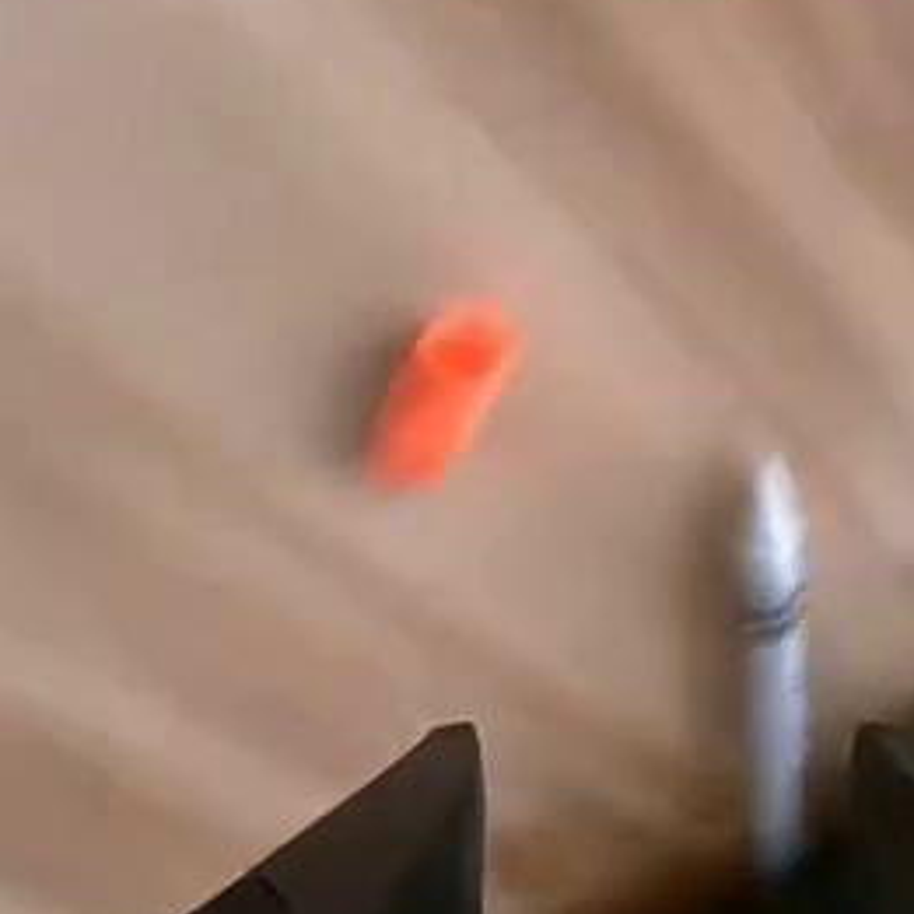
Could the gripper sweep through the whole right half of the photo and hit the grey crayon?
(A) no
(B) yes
(B)
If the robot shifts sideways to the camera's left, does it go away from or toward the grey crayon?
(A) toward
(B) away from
(B)
